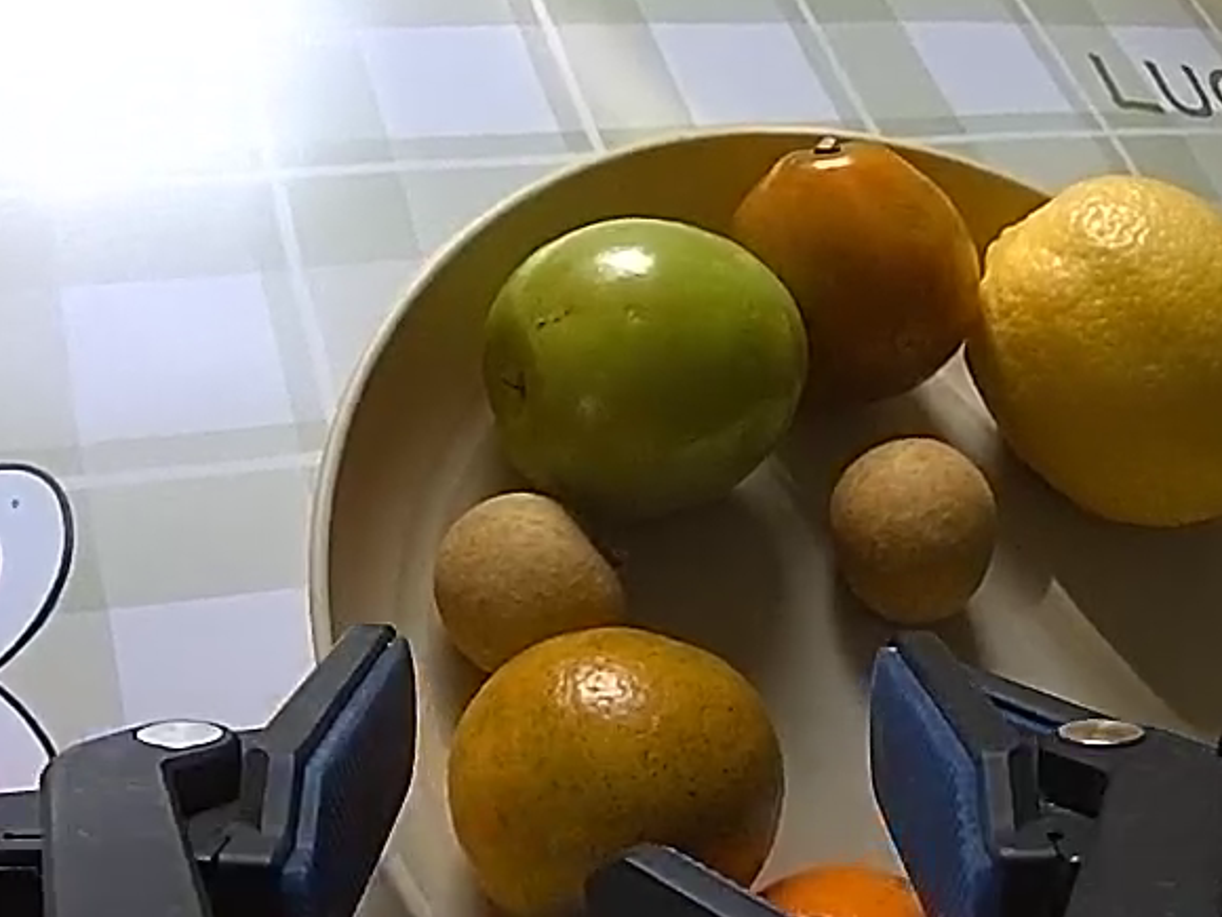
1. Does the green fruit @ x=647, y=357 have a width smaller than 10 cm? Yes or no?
yes
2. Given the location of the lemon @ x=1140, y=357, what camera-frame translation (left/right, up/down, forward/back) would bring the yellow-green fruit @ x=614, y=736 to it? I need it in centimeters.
right: 8.3 cm, up: 4.3 cm and forward: 5.9 cm
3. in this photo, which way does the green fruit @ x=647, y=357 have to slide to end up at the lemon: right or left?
right
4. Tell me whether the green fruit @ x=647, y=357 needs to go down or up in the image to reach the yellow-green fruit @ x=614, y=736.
down
